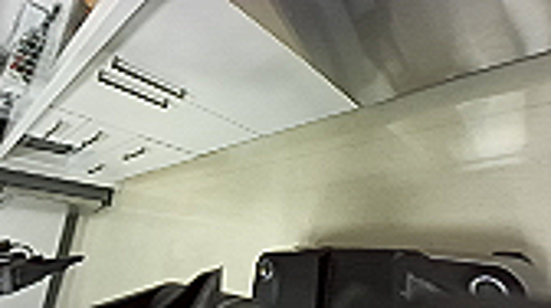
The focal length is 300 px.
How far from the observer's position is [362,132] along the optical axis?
3.698 ft

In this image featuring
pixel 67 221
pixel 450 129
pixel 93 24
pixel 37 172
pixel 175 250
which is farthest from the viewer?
pixel 67 221

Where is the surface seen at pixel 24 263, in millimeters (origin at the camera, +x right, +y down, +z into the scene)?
(-476, 210, 562)

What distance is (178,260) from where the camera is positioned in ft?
5.538

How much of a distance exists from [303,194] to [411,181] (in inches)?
16.93

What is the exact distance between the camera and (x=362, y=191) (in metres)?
1.059

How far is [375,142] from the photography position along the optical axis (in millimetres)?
1080

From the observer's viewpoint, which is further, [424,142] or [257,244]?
[257,244]

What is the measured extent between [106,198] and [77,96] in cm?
168.8

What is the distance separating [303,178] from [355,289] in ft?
1.870

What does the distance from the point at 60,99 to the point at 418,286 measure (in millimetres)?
1295

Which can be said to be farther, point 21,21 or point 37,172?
point 37,172

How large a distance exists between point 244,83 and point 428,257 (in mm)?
692

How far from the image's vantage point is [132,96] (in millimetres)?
995

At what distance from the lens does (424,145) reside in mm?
962

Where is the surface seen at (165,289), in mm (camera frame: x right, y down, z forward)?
(-71, 88, 191)

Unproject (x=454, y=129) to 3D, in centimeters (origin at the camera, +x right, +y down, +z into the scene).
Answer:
(55.6, -7.6, 91.7)

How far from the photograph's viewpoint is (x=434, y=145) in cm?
94.2

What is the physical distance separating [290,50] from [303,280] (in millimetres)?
617

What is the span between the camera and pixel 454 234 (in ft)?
2.762

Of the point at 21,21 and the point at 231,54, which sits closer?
the point at 231,54

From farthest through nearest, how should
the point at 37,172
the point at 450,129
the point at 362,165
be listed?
the point at 37,172 > the point at 362,165 > the point at 450,129

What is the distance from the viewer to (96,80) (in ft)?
3.178
